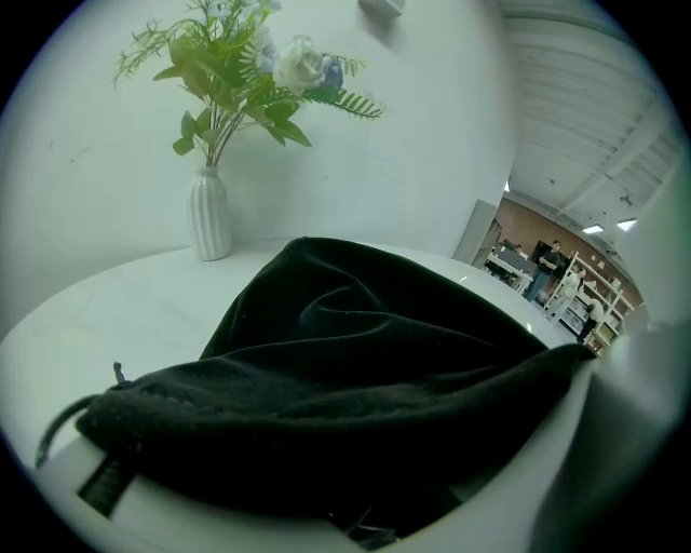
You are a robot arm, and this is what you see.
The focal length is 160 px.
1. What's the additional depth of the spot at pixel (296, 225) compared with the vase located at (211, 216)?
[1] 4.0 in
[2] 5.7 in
2
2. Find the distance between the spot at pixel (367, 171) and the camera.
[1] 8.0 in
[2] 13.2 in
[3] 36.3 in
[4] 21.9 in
2
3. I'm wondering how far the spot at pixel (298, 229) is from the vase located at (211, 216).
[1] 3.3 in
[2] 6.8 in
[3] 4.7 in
2
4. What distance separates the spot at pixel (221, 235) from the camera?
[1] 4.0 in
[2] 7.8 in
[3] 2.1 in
2
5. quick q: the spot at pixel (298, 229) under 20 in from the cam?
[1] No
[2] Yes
2
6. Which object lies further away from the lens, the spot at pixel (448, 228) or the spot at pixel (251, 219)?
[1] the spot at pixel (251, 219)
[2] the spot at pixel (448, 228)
2
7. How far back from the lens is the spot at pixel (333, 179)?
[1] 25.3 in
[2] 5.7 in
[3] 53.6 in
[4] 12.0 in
4
